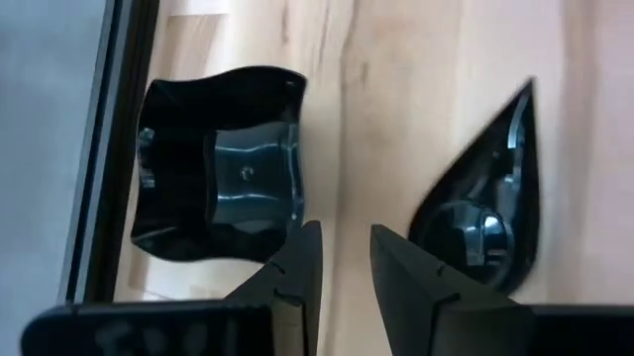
Getting the fingertips onto the wavy square plate at (219, 169) requires moving 65 millimetres left, 1 millimetre up and 71 millimetres forward.
Along the gripper's pointing direction, the teardrop plate at (486, 222) lies ahead of the fingertips by 21 millimetres.
Centering the tool tip on the teardrop plate at (486, 222) calls for a sideways translation of 59 millimetres right.
